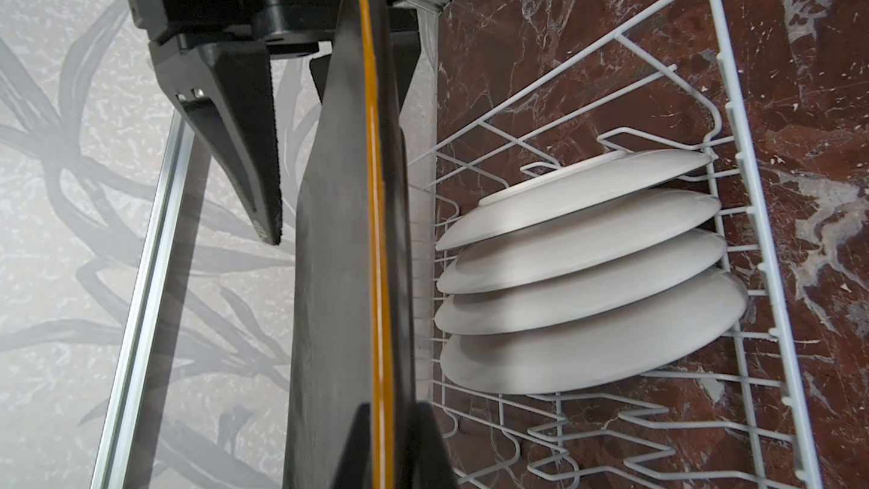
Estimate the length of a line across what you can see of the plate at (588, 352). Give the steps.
Physical size ≈ 16.3 cm
Edge pixels: (449, 379), (746, 303)
Size in pixels = sqrt((746 - 449)^2 + (379 - 303)^2) = 307 px
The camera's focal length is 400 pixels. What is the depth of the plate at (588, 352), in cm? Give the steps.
Distance from the camera = focal length * physical size / size in pixels = 400 * 16.3 / 307 = 21.2 cm
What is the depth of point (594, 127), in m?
0.411
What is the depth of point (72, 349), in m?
0.453
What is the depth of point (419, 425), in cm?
8.0
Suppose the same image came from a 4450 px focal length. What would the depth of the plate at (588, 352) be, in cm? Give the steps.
Distance from the camera = focal length * physical size / size in pixels = 4450 * 16.3 / 307 = 236.3 cm
